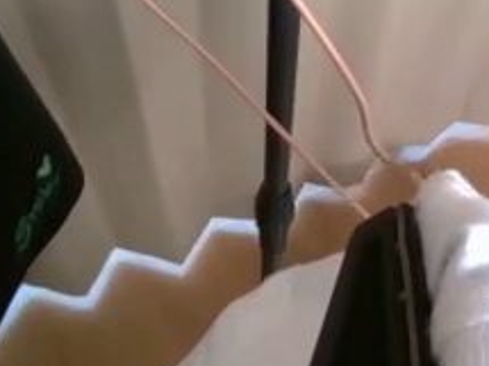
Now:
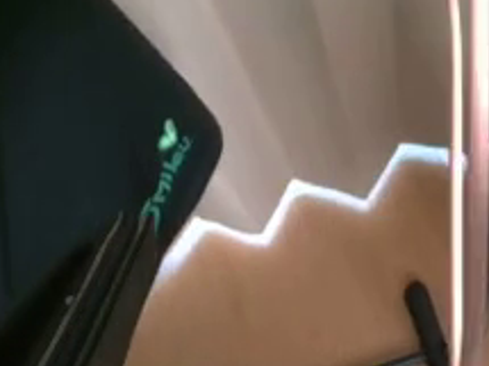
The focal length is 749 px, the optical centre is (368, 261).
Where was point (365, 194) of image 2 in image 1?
[180, 260]
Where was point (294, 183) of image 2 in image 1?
[116, 250]
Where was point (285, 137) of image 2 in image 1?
[110, 211]
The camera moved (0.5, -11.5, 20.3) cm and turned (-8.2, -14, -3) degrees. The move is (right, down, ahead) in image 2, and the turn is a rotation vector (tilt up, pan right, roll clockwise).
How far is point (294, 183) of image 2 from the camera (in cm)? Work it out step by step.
Same point in image 1: (116, 250)
Lens distortion: small
Corrected for the turn = (116, 250) rotated by (8.2, 14, 3) degrees = (310, 136)
Parallax in y = 136 - 183 = -47 px
Pixels from centre = 136 - 261 = -125 px
Depth = (focal length * move down - pixels from centre * move ahead) / parallax = (749 * (-11.5) - (-125) * 20.3) / (-47) = (-8613.5 - (-2537.5)) / (-47) = -6076 / (-47) = 129.3 cm
